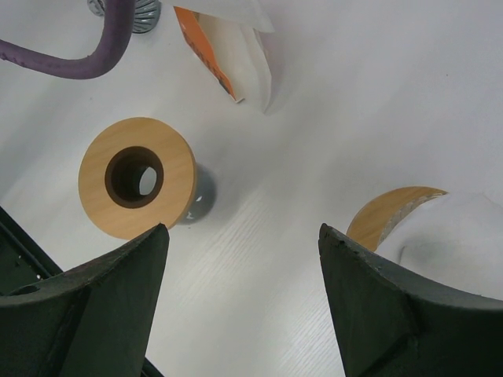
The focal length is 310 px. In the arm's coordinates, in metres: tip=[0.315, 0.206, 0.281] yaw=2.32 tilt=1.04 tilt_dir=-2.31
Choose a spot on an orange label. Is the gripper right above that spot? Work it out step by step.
Orange label: at (194, 35)
Going straight down, the gripper lands at: (271, 238)
Error right in the image ≈ -0.093 m
Error up in the image ≈ 0.255 m
Image right, in the arm's axes = (cos(yaw), sin(yaw)) = (cos(2.32), sin(2.32)) = (-0.681, 0.732)
Image up, in the arm's axes = (-sin(yaw), cos(yaw)) = (-0.732, -0.681)
Move = error right * image right + error up * image up = -0.093 * (-0.681, 0.732) + 0.255 * (-0.732, -0.681) = (-0.123, -0.242) m
Goal = tip + move = (0.315, 0.206) + (-0.123, -0.242) = (0.192, -0.036) m
Distance to move = sqrt((-0.123)^2 + (-0.242)^2) = 0.271 m
Lined up (within 0.02 m)? 0.271 >= 0.02, so no
